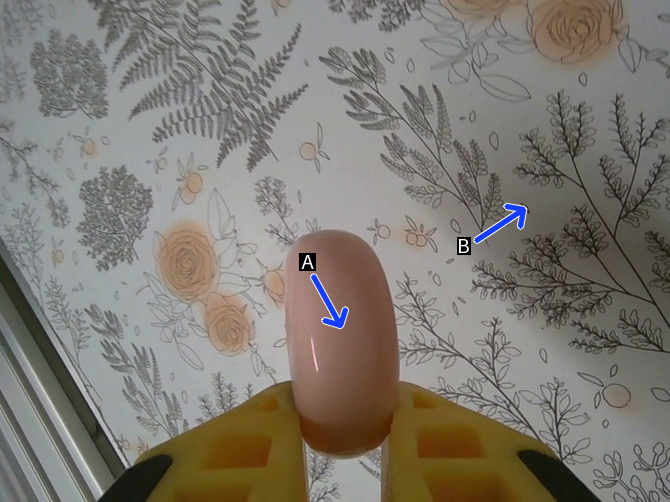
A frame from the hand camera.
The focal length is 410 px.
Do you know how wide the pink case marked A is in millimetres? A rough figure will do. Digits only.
20
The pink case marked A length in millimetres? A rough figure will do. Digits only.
44
